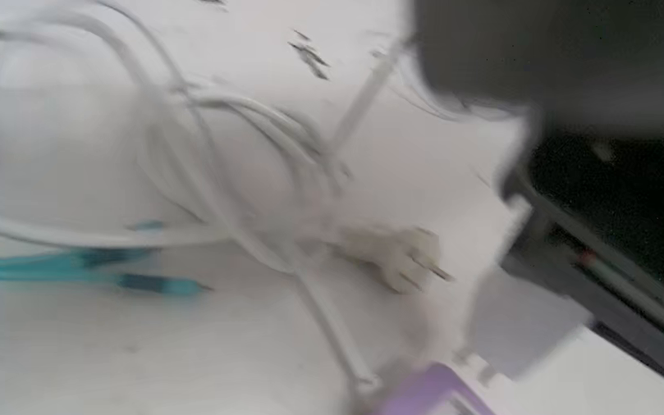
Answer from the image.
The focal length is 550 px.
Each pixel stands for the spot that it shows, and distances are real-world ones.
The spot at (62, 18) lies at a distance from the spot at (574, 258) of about 0.336 m.
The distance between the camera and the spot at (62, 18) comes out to 0.355 m.
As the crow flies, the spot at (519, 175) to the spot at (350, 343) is 0.153 m.
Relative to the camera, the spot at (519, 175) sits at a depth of 0.126 m.
